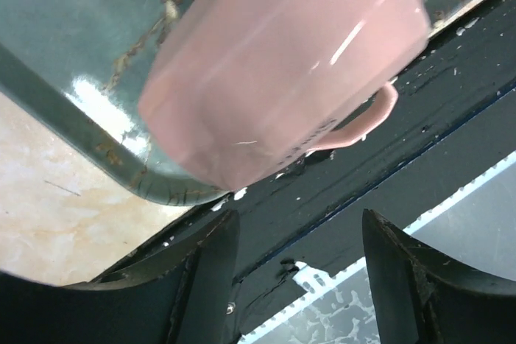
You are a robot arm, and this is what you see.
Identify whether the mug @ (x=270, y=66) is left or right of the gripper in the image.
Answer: left
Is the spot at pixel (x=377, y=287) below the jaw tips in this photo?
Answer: yes
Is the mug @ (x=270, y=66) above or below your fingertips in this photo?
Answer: above
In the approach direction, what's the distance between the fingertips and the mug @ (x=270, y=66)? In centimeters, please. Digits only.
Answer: 2
